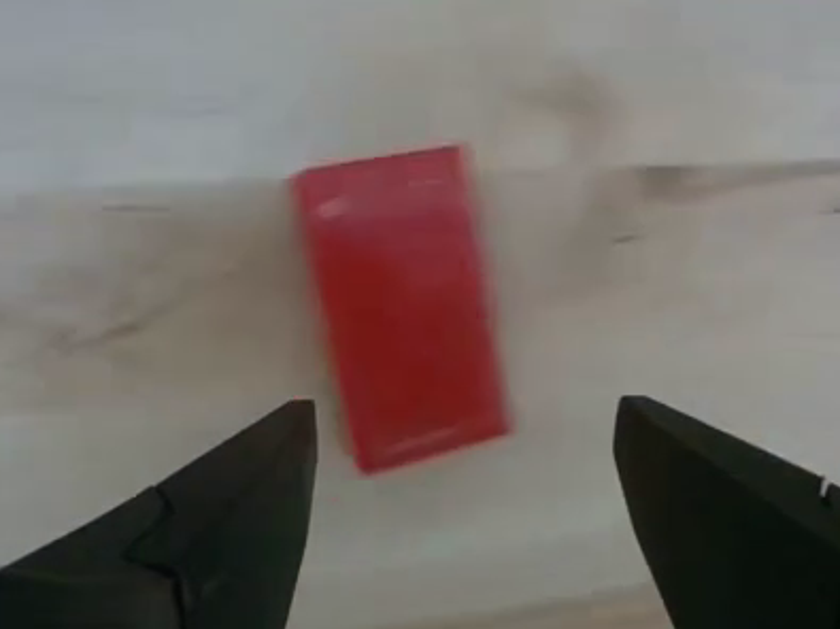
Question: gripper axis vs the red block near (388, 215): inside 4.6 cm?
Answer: yes

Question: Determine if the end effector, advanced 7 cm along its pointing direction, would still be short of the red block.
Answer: no

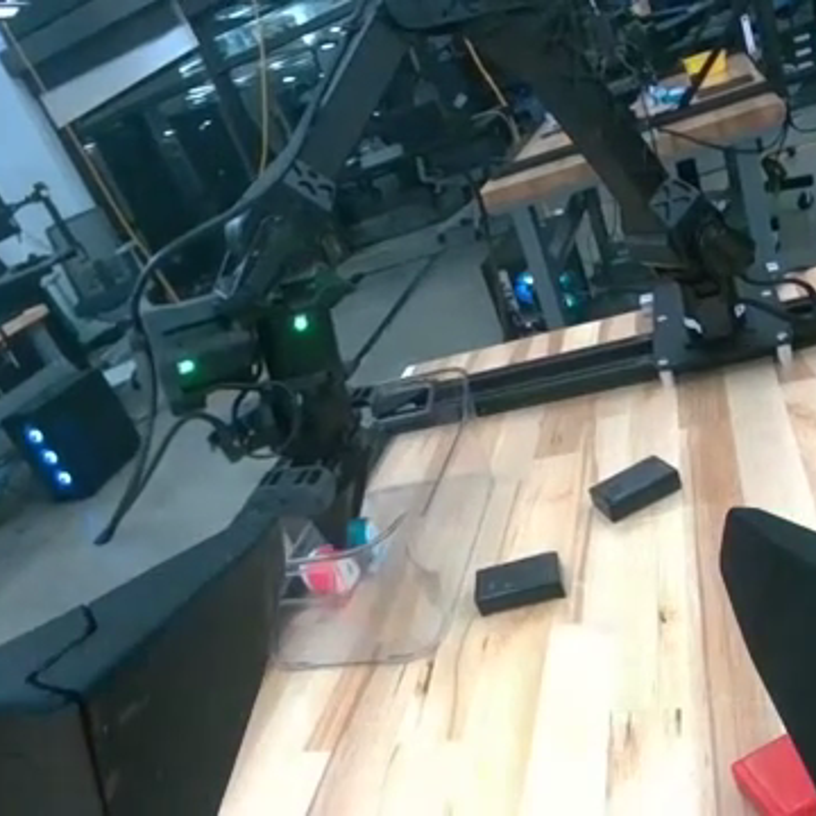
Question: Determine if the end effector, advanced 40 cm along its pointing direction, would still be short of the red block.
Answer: no

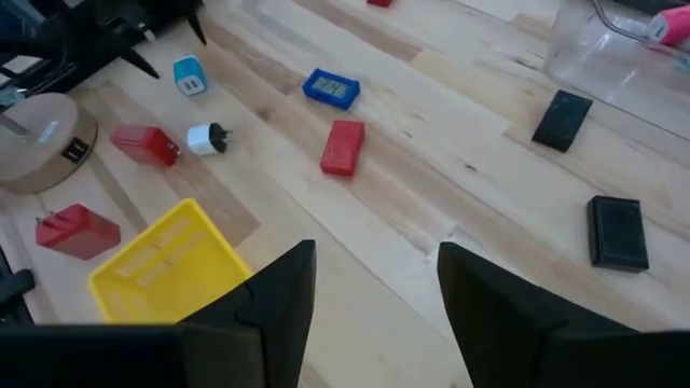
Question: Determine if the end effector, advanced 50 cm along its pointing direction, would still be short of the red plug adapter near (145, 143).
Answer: no

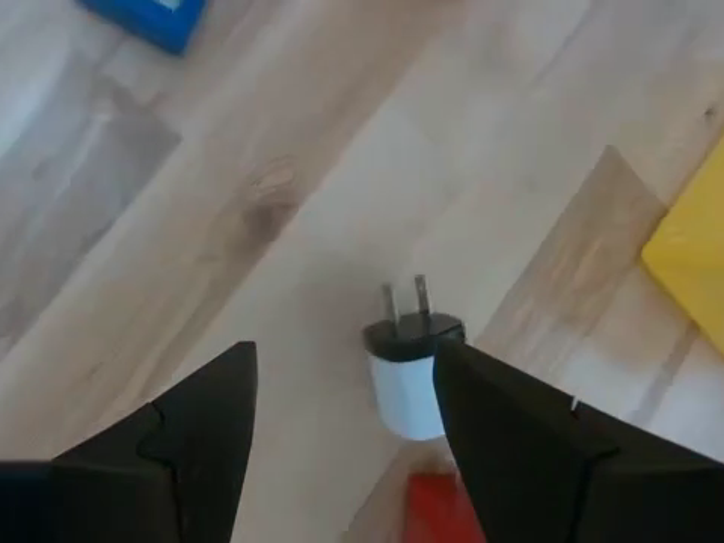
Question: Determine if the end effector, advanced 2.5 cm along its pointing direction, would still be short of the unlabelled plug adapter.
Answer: yes

